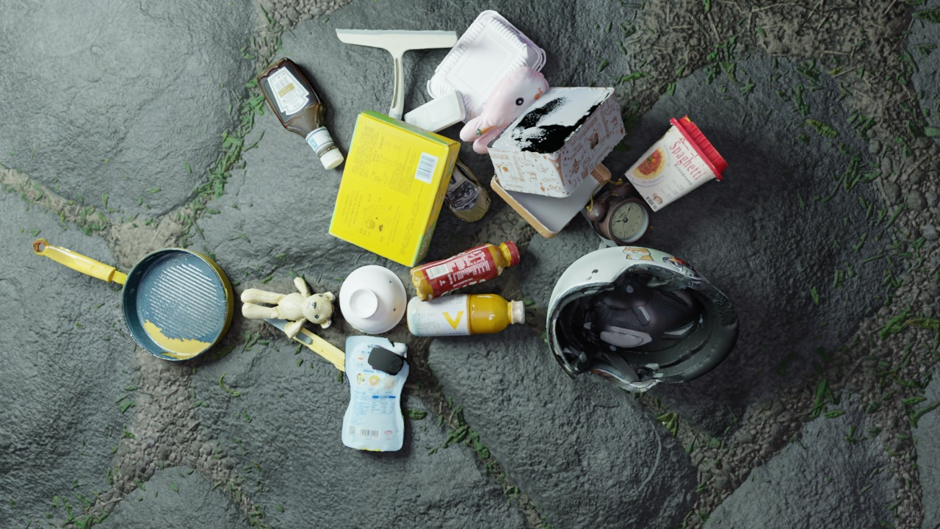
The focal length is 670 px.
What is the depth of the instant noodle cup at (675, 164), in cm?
103.7
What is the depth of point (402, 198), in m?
1.05
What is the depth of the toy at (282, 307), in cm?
114.4
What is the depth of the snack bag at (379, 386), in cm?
114.4
